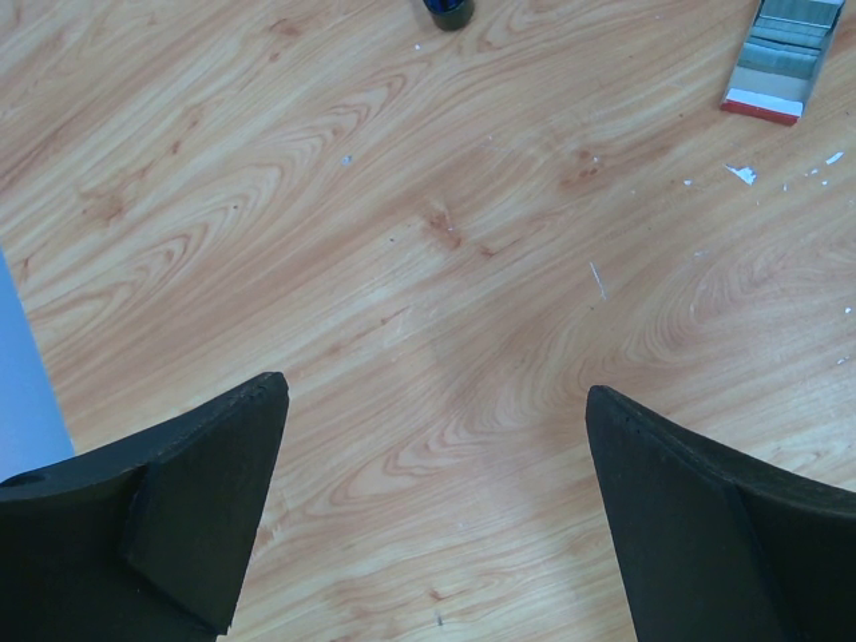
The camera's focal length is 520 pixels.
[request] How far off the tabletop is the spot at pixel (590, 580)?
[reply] It's 0.0cm up.
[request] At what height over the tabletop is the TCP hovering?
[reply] The drop is 16.2cm.
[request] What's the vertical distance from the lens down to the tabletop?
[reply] The camera is at 30.7cm.
